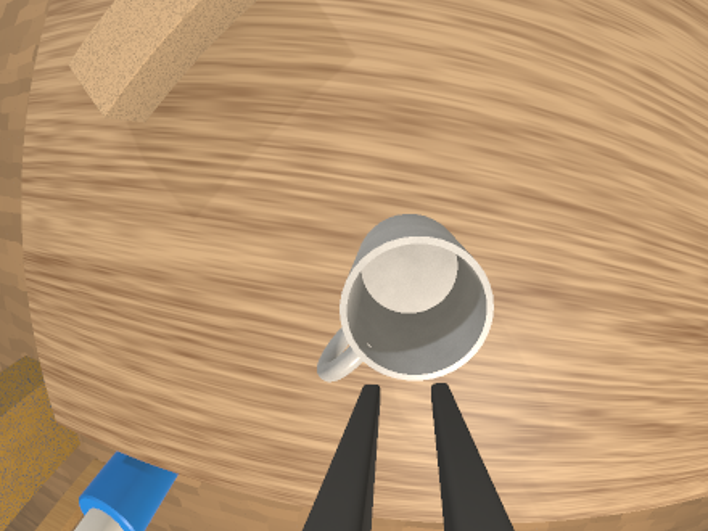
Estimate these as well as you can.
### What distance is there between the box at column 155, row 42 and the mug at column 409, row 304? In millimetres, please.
220 mm

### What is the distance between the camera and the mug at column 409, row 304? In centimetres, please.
23.6 cm

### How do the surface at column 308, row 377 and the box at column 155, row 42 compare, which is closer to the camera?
The box at column 155, row 42

